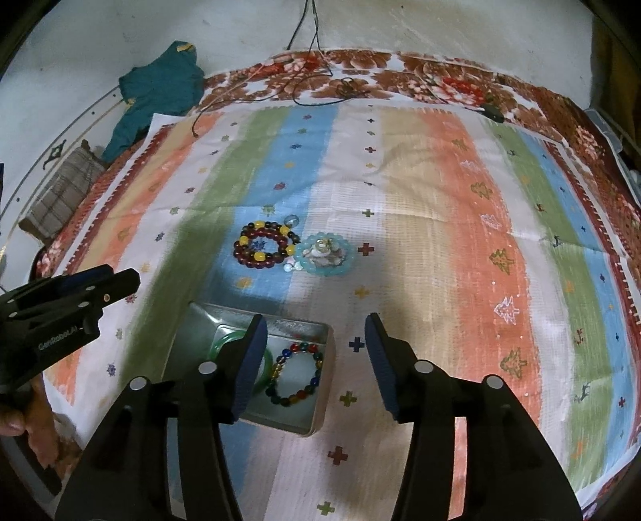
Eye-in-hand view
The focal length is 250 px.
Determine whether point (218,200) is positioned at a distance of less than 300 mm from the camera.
no
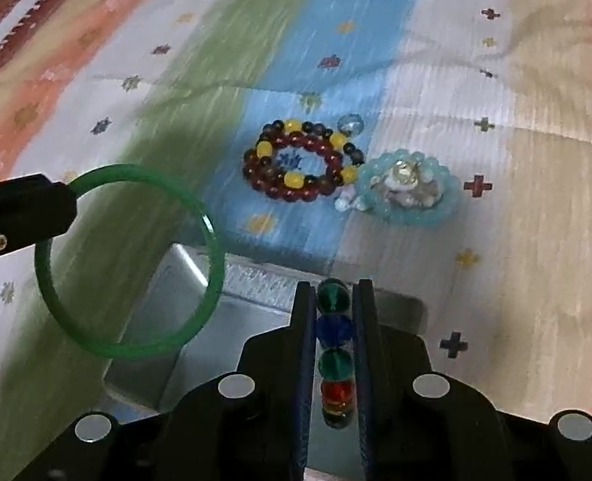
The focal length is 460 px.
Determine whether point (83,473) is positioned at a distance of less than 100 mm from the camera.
yes
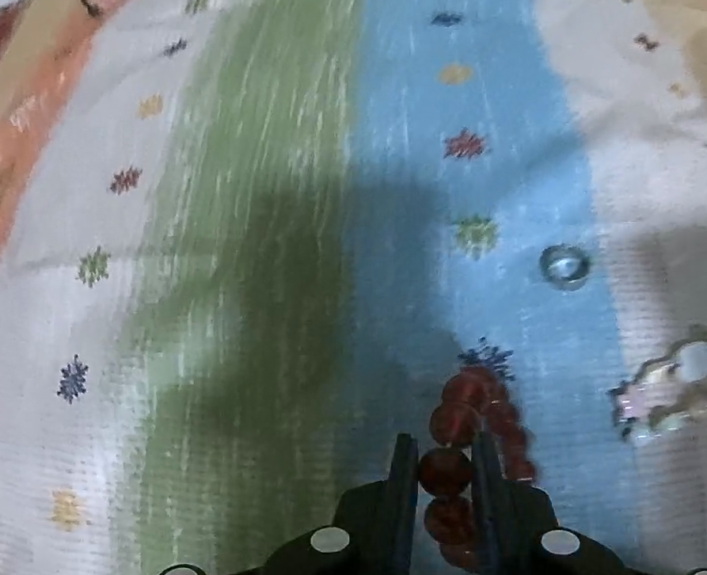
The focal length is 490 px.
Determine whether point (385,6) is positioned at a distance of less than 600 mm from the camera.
yes
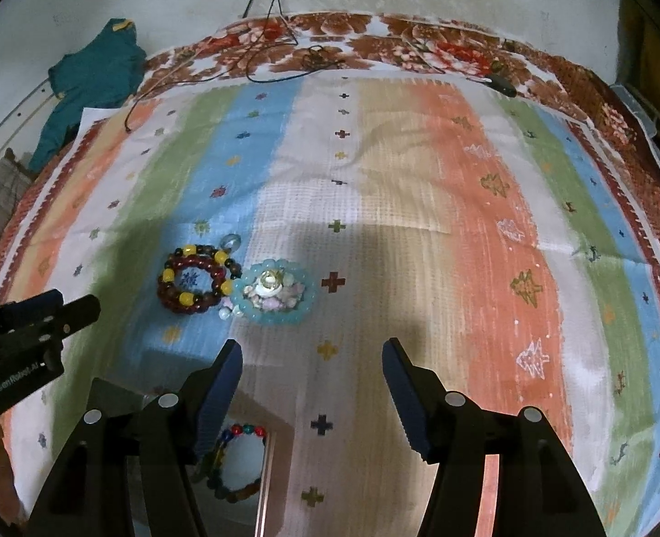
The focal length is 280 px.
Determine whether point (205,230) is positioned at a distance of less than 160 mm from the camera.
no
